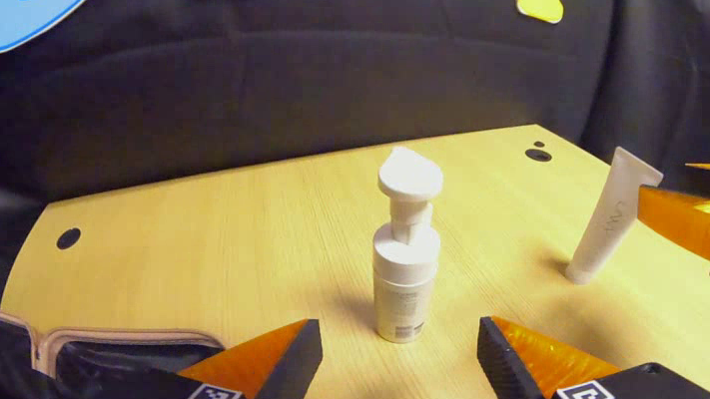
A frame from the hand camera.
**Find the real distance, not the image one, between point (601, 22) and the table at (239, 234). Use mm.**
They're about 912 mm apart.

**The white tube at (613, 214) and point (223, 231): distance (mm)?**
Close to 452 mm.

**Can you tell how far the table at (239, 234) is from the camera (mm)?**
Roughly 394 mm.

